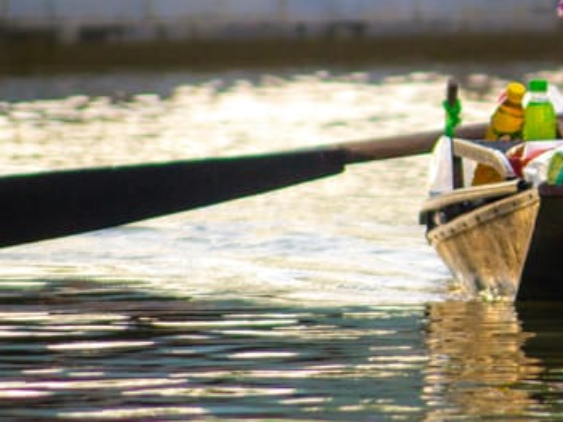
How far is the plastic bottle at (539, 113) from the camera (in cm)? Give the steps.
Edge pixels: (539, 78), (539, 141)
Actual span ≈ 15.3 cm
Apparent span = 141 − 78 = 63 px
Focal length ≈ 6000 px
Distance from the camera = focal length × actual span / apparent span = 6000 × 15.3 / 63 = 1457.1 cm
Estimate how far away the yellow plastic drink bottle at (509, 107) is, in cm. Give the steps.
Edge pixels: (511, 82), (503, 140)
Actual span ≈ 14.7 cm
Apparent span = √((511 − 503)² + (140 − 82)²) = 59 px
Distance from the camera = focal length × actual span / apparent span = 6000 × 14.7 / 59 = 1494.9 cm
